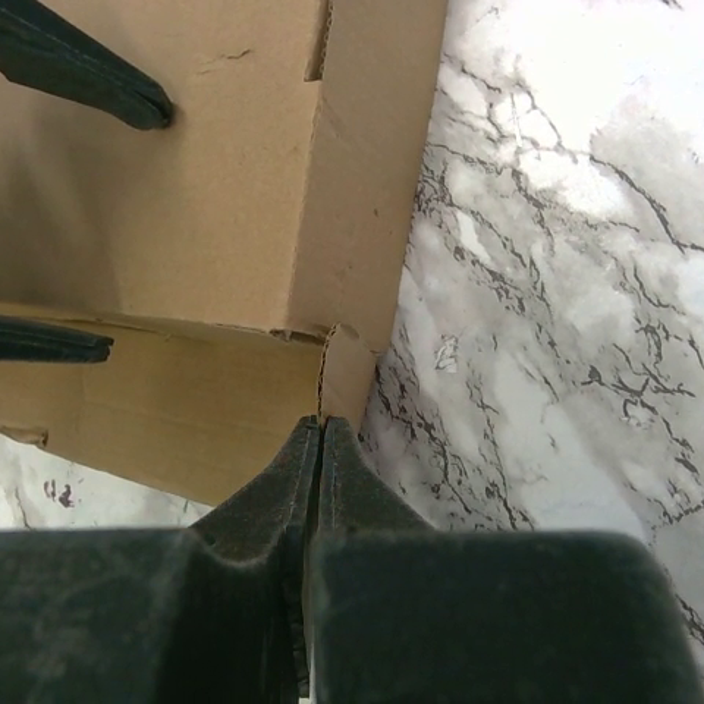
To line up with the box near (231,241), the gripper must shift left.
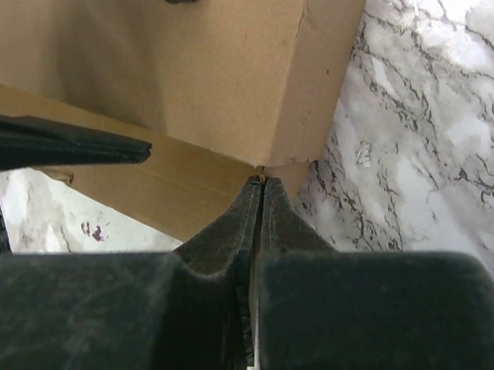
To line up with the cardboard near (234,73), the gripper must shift left.
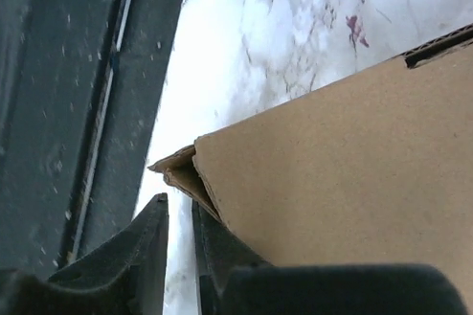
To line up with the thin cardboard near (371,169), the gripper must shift right.
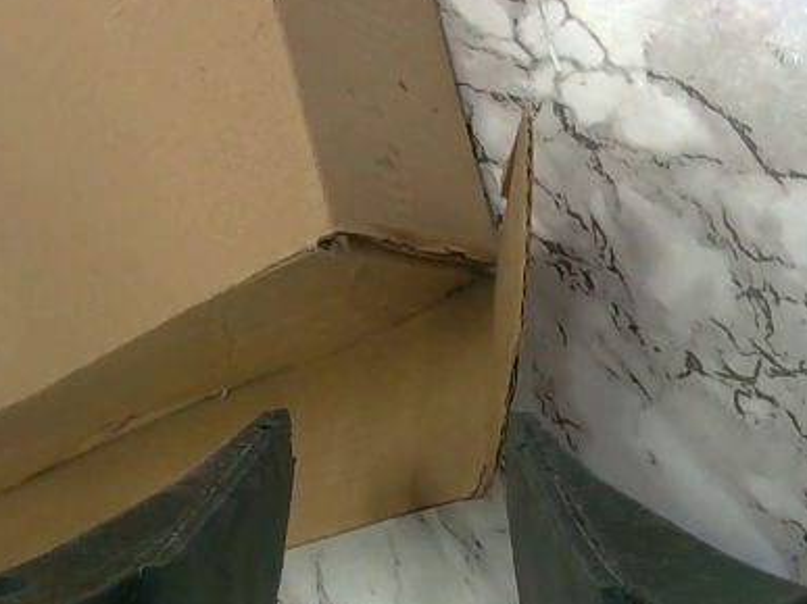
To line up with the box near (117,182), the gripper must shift left.
